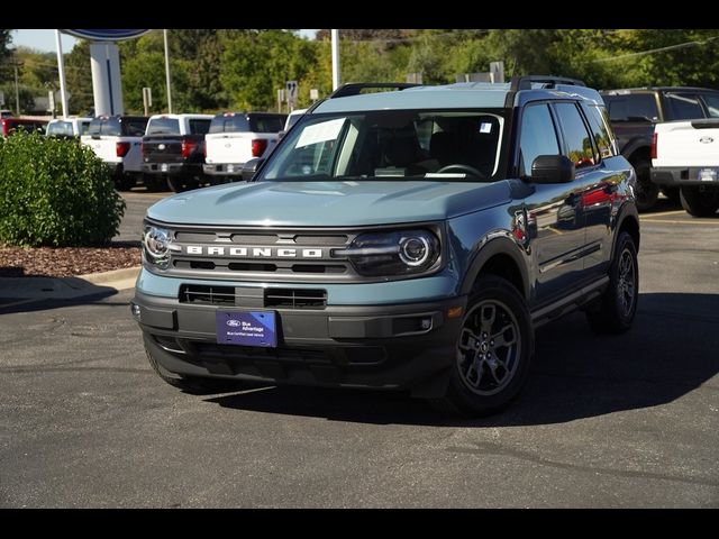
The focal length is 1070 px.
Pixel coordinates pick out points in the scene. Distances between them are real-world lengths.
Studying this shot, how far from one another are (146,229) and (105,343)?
2.31m

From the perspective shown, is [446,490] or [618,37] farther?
[618,37]

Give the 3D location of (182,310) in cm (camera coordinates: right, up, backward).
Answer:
(-94, -22, -568)

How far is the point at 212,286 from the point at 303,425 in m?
0.91

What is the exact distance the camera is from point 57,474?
5039 mm

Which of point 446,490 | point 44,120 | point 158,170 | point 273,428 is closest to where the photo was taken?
point 446,490

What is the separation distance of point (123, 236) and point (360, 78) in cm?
4384

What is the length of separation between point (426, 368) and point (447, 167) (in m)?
1.57

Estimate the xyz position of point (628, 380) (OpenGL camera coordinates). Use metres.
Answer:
(1.70, -0.70, -6.76)

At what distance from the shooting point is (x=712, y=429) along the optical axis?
563cm

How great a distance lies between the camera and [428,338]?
5371 millimetres

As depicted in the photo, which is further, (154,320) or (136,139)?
(136,139)

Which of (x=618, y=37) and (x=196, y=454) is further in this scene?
(x=618, y=37)

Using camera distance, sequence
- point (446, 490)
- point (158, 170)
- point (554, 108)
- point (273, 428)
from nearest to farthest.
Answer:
point (446, 490), point (273, 428), point (554, 108), point (158, 170)

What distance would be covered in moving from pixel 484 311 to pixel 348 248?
100 cm

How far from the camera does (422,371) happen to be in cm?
544

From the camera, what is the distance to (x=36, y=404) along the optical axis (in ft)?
20.9

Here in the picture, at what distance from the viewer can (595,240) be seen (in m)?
7.61

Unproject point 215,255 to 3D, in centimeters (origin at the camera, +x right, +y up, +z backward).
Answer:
(-76, 7, -564)

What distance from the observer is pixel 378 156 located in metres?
6.76

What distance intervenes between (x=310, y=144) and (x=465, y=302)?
81.5 inches

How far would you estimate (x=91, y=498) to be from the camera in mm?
4684

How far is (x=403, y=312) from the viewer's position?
17.4ft
